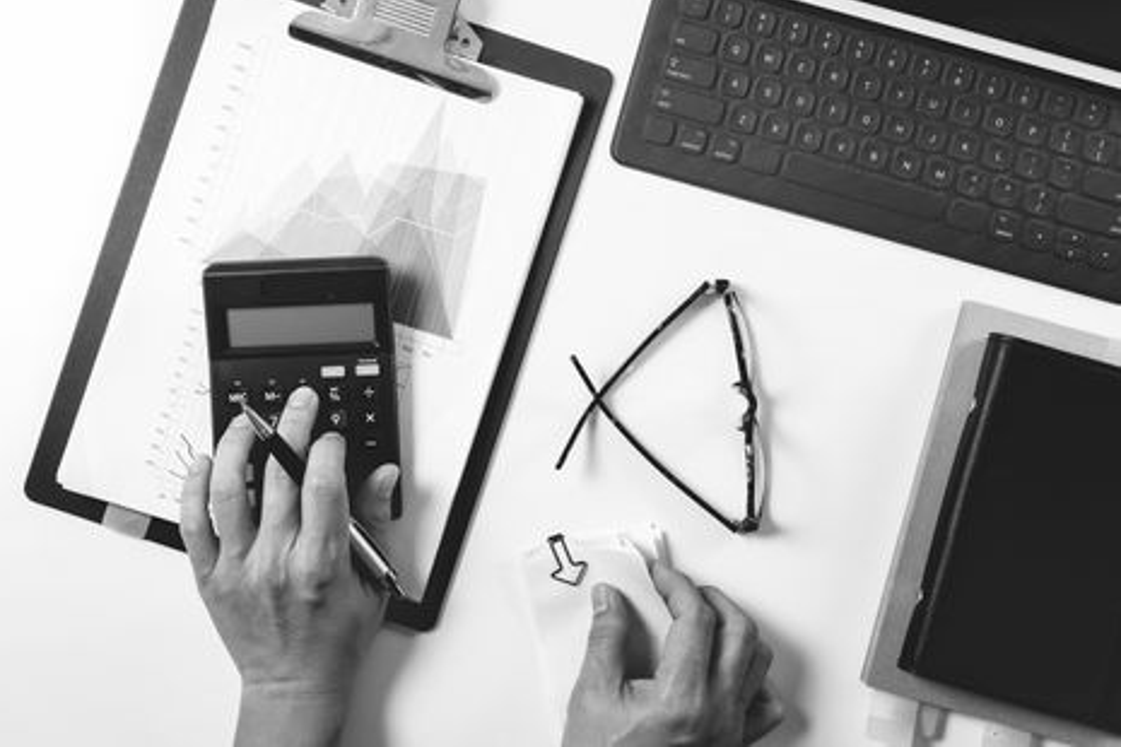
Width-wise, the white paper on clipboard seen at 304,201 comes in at 9.1in.
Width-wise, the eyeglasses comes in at 4.8in.
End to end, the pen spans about 5.3in.
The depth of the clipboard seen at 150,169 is 38.9in.
